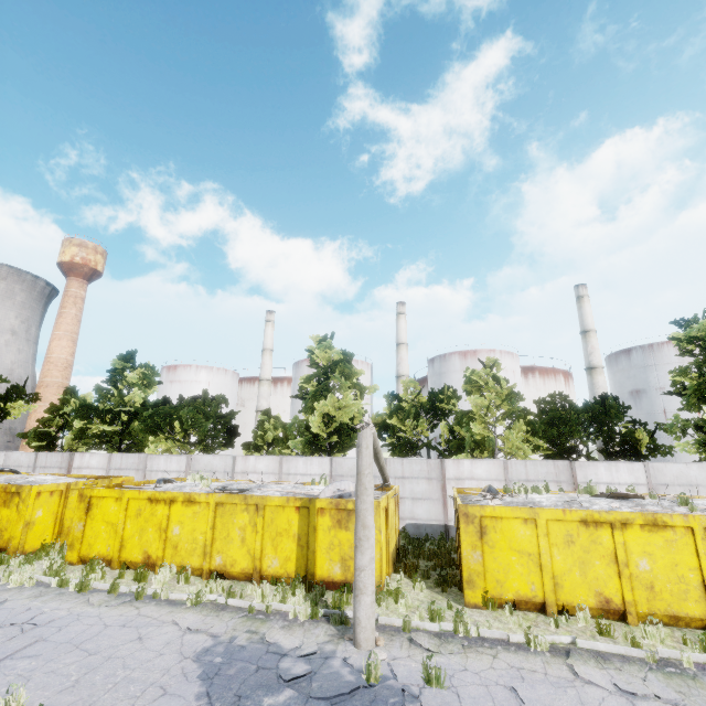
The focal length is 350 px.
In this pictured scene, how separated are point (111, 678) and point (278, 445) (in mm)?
25694

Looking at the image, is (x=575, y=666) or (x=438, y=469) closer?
(x=575, y=666)

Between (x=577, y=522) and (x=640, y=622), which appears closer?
(x=640, y=622)

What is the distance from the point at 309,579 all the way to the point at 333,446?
9.84 meters

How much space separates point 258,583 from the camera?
11141mm

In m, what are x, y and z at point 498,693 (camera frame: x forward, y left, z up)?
(6.32, -2.60, -6.10)

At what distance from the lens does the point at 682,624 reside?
8727mm

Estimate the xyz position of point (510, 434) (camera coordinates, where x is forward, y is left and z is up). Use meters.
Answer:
(18.42, -8.20, -4.23)

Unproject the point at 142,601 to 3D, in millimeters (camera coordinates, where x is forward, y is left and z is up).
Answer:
(9883, 5883, -6964)

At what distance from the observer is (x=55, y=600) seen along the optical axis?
32.5 ft

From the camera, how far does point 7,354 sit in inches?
3147

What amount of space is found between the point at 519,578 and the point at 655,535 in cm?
366

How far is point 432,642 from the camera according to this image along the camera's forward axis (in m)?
7.90

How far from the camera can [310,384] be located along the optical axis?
869 inches

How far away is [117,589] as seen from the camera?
10.4m

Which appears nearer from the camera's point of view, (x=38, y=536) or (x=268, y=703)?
(x=268, y=703)

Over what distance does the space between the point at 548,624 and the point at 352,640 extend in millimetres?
4978

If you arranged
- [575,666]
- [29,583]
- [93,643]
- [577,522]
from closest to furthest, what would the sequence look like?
[575,666], [93,643], [577,522], [29,583]

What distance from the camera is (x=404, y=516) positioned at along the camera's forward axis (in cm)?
1736

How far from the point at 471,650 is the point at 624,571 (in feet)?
15.5

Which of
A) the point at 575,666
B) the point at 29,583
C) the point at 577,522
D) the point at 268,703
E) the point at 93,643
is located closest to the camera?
the point at 268,703

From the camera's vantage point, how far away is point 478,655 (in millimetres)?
7465

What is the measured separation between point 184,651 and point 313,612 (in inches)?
118
